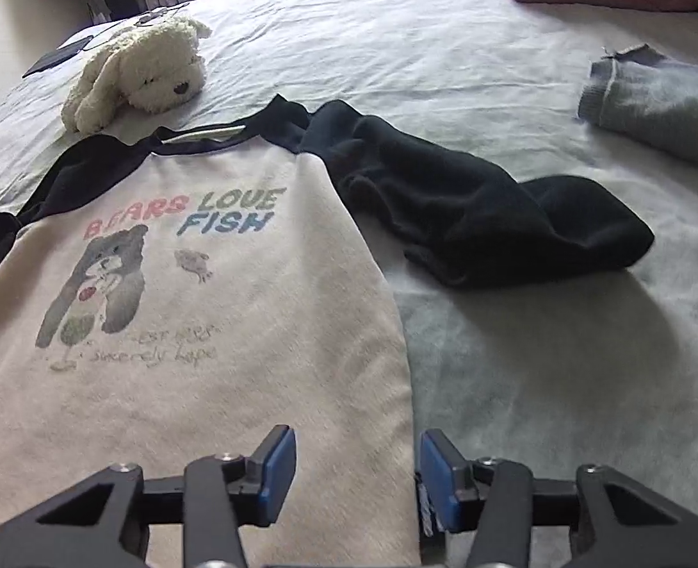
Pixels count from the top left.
(1) what is distance of the surface at (66, 274) to the camera
Measure in m.
Solution: roughly 0.358 m
(2) what is distance of the surface at (166, 365) to the camera
Measure in m.
Solution: roughly 0.270 m
(3) what is distance of the surface at (114, 118) to the camera
Measure in m.
Solution: roughly 0.622 m
(4) what is distance of the surface at (232, 155) to the camera
Measure in m.
Solution: roughly 0.436 m
(5) what is distance of the surface at (413, 356) to the camera
Measure in m.
Solution: roughly 0.245 m
(6) what is distance of the surface at (217, 340) to the camera
Measure in m.
Solution: roughly 0.275 m
(7) So how far away from us is the surface at (468, 139) in this picture? Measure in m.
Solution: roughly 0.392 m
